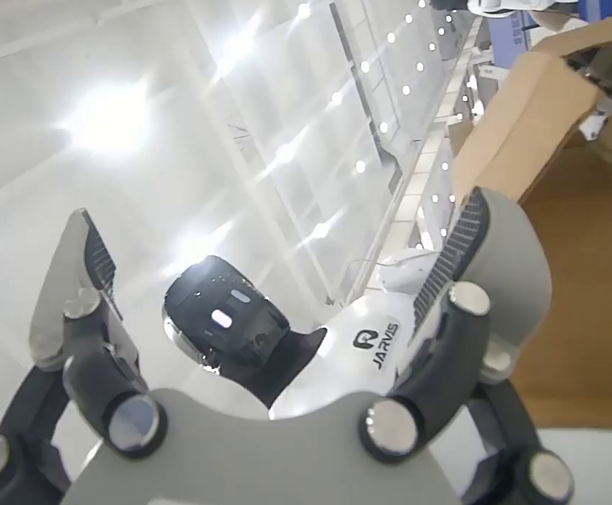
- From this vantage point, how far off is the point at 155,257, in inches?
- Around 160.0 in
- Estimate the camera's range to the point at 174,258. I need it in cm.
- Around 421.7 cm
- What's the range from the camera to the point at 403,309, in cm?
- Around 53.9 cm
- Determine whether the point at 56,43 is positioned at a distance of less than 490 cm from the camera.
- Yes
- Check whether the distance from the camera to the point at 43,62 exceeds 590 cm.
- No
